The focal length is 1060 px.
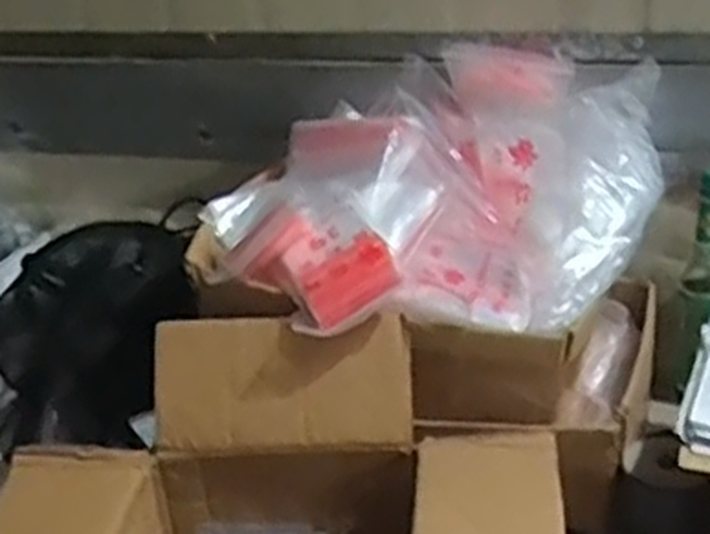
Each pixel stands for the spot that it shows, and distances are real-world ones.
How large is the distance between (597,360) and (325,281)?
338mm

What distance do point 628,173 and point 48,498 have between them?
532 mm

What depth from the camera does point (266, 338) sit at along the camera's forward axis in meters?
0.82

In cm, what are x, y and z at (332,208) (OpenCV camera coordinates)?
(-1.8, -4.7, 86.4)

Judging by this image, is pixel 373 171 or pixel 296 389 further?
pixel 373 171

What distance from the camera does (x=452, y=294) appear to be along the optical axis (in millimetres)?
808

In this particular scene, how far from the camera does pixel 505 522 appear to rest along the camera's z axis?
2.300ft

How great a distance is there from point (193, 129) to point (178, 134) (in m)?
0.02

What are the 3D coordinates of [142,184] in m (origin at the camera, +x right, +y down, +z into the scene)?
(-0.233, -0.090, 1.184)

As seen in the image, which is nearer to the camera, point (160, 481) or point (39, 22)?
point (160, 481)

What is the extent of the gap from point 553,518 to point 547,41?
1.538 feet

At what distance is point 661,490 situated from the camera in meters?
0.80

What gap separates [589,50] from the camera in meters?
0.97

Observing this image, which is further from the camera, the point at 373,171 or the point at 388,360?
the point at 373,171

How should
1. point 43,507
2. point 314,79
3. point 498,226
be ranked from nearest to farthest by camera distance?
point 43,507 → point 498,226 → point 314,79

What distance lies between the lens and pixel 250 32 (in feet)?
3.47

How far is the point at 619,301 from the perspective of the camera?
1.04 metres

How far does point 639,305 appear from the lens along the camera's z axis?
1032 mm

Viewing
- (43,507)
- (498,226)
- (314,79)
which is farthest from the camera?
(314,79)

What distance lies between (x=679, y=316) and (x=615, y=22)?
279 mm

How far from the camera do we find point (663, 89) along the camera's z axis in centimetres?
94.4

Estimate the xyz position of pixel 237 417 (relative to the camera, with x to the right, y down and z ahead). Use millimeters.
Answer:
(-89, 115, 806)

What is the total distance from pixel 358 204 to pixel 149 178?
39.3cm
